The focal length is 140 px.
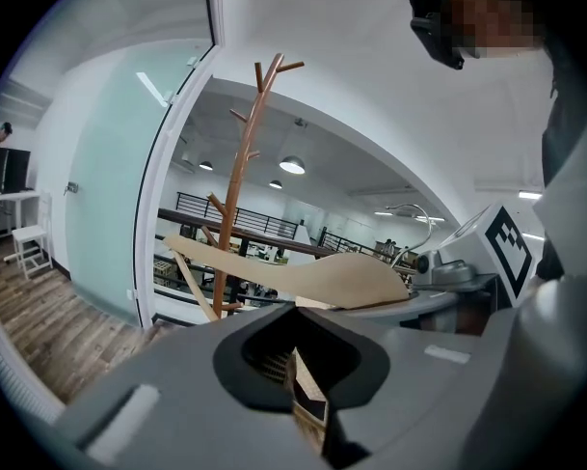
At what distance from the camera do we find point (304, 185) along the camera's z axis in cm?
644.0

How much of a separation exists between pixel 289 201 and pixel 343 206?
2.654 m

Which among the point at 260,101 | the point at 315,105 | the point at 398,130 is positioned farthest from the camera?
the point at 398,130

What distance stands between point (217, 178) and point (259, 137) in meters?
3.053

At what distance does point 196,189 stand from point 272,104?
259.58 inches

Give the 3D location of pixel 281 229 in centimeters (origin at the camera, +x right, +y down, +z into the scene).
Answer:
(-57.2, -28.7, 713.8)

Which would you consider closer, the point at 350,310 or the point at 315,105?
the point at 350,310

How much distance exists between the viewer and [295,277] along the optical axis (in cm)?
12.4

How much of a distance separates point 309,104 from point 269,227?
6.188 metres

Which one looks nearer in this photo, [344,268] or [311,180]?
[344,268]

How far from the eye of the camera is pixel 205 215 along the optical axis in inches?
251.58

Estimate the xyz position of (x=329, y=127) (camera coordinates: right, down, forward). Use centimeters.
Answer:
(35.6, -108.2, 124.9)

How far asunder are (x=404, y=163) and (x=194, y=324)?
278.7cm

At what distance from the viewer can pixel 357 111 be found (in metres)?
1.150

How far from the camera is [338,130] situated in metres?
1.248

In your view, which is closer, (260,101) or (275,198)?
(260,101)

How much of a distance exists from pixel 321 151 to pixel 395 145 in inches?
127.37

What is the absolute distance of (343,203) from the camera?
6.807 meters

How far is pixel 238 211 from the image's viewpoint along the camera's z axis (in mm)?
6611

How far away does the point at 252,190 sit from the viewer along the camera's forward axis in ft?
21.536

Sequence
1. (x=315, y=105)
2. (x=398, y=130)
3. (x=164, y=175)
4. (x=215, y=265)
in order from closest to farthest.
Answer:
(x=215, y=265) → (x=164, y=175) → (x=315, y=105) → (x=398, y=130)

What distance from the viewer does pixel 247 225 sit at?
6.838 m

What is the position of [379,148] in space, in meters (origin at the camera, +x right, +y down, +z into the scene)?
(0.914, -0.931, 1.283)
